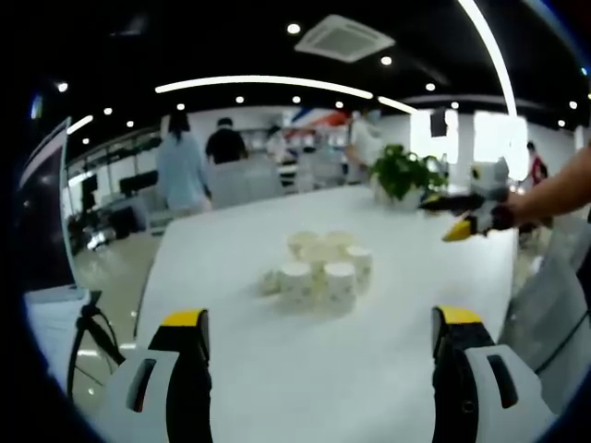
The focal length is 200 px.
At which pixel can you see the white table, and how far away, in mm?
(278, 369), 219 mm

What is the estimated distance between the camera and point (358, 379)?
0.198 m

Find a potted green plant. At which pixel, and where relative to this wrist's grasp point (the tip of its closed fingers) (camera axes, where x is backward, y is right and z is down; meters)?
[404, 173], offset (-0.622, 0.386, -0.273)

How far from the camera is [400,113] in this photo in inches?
197.78

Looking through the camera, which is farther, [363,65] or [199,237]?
[363,65]

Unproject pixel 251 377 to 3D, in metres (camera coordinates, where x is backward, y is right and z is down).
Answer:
(-0.204, -0.086, 0.208)

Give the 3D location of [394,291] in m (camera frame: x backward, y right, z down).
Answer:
(-0.365, 0.166, 0.132)

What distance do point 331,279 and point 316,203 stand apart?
0.731m

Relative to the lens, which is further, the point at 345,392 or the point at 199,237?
the point at 199,237

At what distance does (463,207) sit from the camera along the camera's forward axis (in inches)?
11.59

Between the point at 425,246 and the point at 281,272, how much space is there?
1.441 feet

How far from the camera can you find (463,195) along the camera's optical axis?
296 millimetres

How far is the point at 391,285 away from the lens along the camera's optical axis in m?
0.382

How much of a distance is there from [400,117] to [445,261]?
6.297m

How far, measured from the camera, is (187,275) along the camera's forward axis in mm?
430

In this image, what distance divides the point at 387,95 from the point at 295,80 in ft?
9.142

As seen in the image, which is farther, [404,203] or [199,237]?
[404,203]

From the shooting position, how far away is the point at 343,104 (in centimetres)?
534.4

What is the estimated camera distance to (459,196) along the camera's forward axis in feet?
0.987
